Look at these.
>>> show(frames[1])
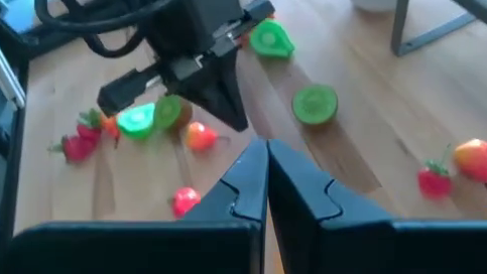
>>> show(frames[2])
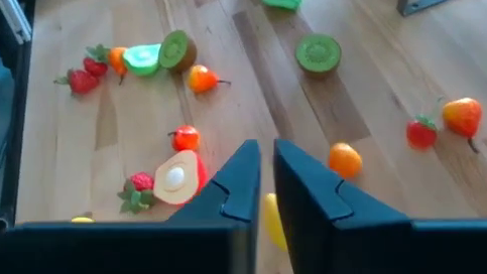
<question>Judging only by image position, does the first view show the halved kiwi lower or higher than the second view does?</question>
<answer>lower</answer>
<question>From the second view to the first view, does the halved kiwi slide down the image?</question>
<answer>yes</answer>
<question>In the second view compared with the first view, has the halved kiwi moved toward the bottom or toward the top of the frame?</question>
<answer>toward the top</answer>
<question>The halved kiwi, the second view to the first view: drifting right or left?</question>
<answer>right</answer>
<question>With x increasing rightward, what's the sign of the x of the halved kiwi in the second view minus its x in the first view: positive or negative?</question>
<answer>negative</answer>
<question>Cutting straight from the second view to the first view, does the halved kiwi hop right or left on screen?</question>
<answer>right</answer>
